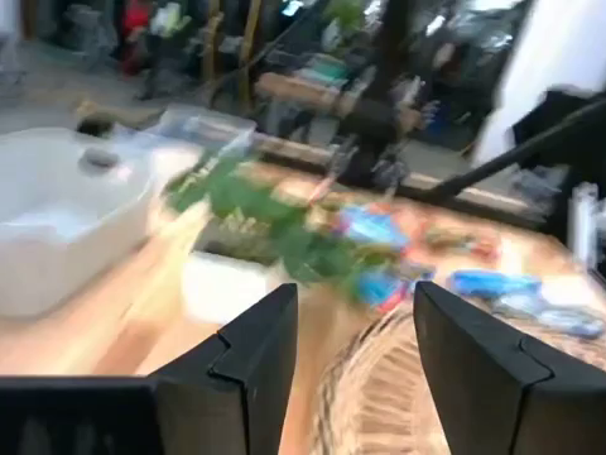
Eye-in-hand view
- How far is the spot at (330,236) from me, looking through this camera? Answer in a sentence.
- The camera is separated from the spot at (330,236) by 12.4 inches.
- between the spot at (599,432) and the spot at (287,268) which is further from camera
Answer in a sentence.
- Comparing the spot at (287,268) and the spot at (599,432), the more distant object is the spot at (287,268).
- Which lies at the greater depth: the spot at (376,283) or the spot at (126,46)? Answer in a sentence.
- Given the spot at (376,283) and the spot at (126,46), the farther one from the lens is the spot at (126,46).
